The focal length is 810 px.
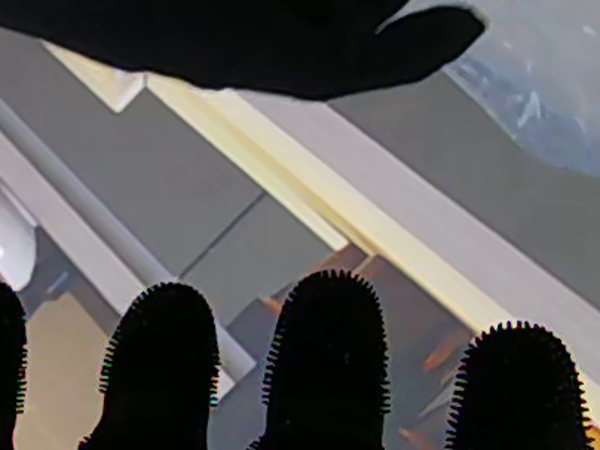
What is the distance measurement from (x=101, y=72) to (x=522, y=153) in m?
0.31

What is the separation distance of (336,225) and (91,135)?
0.20 m

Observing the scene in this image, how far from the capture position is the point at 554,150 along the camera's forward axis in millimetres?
545

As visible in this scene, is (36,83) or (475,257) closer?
(475,257)

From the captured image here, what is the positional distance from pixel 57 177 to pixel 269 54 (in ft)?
1.23

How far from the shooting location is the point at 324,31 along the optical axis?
0.920 ft

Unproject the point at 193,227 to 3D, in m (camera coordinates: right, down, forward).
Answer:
(-0.075, 0.002, 0.569)

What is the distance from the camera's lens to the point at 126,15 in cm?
25.4

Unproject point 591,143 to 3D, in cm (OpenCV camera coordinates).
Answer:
(16.6, -4.8, 54.0)

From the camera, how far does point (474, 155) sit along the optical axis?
0.55 m

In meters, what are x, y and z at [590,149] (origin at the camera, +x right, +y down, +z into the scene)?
(0.165, -0.045, 0.541)

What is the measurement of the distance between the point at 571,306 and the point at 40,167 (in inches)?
14.75

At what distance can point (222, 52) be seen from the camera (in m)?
0.27

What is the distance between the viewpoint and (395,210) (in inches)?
21.52

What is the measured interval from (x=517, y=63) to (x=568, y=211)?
9.3 cm

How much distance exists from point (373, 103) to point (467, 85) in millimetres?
58

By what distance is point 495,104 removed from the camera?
562 millimetres

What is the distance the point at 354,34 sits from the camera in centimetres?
28.4

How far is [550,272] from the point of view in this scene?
520 millimetres
